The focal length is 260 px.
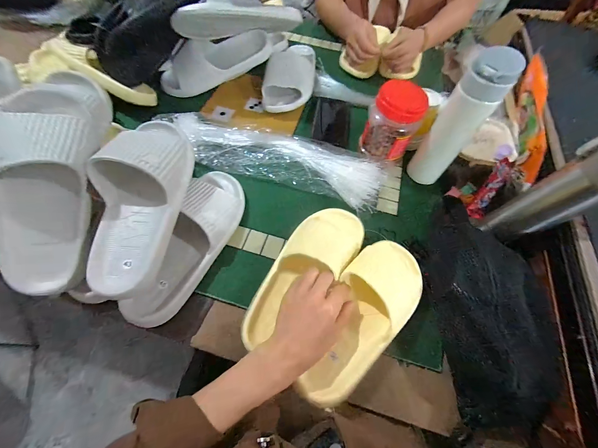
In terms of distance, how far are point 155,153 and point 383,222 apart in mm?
375

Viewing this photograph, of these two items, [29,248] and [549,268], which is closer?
[29,248]

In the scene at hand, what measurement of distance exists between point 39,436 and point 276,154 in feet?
3.942

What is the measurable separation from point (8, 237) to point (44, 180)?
82 millimetres

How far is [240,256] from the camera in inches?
16.35

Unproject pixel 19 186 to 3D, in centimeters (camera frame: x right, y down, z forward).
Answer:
(-33.3, -4.5, 30.6)

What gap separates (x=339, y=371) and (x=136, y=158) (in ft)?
1.202

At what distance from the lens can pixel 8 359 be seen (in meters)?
0.949

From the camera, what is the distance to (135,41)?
19.79 inches

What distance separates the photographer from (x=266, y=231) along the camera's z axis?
0.442 m

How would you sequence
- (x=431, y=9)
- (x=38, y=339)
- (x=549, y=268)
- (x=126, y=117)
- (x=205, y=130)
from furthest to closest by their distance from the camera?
(x=38, y=339) → (x=431, y=9) → (x=126, y=117) → (x=205, y=130) → (x=549, y=268)

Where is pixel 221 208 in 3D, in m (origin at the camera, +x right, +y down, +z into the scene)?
(-0.124, -0.025, 0.411)

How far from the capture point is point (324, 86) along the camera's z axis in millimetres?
650

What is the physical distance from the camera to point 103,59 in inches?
19.74

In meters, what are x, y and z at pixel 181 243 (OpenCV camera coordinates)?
(-0.179, 0.029, 0.390)

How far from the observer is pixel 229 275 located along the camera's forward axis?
399mm

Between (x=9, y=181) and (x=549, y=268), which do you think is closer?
(x=9, y=181)

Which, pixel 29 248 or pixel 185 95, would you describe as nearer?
pixel 29 248

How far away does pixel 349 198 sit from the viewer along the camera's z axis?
1.525 feet

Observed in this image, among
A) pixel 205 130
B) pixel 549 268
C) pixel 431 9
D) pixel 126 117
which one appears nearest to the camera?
pixel 549 268

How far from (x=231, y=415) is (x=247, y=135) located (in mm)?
454

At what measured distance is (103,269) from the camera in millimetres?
317

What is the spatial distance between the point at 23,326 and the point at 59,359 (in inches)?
7.92
